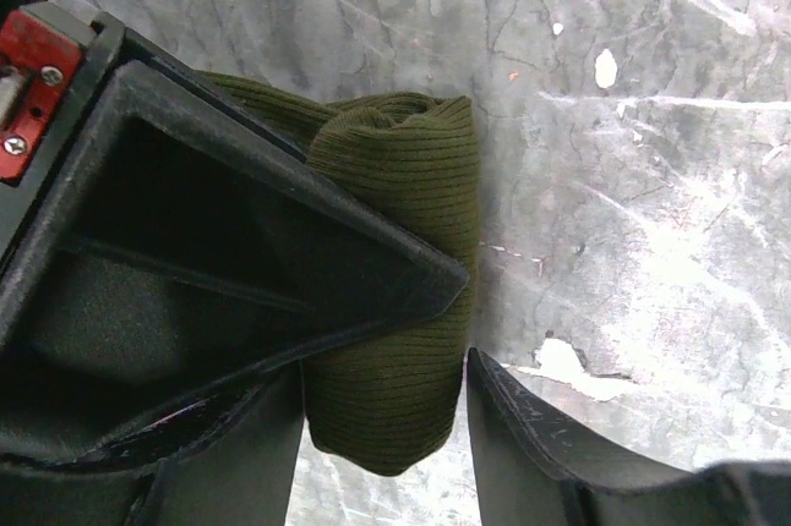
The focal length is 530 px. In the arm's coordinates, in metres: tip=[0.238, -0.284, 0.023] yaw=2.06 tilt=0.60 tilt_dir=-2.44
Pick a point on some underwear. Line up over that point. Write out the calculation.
Underwear: at (391, 398)
Where the gripper would land: (387, 358)
Offset right in the picture ≈ 0.006 m
Offset up in the picture ≈ 0.000 m
Picture right, in the arm's axes = (cos(yaw), sin(yaw)) = (cos(2.06), sin(2.06)) = (-0.470, 0.883)
Picture up, in the arm's axes = (-sin(yaw), cos(yaw)) = (-0.883, -0.470)
Move = offset right × picture right + offset up × picture up = 0.006 × (-0.470, 0.883) + 0.000 × (-0.883, -0.470) = (-0.003, 0.005) m
Goal = tip + move = (0.238, -0.284) + (-0.003, 0.005) = (0.235, -0.279) m
Distance to move = √((-0.003)² + 0.005²) = 0.006 m
Lined up before the move (within 0.02 m)? 0.006 < 0.02, so yes
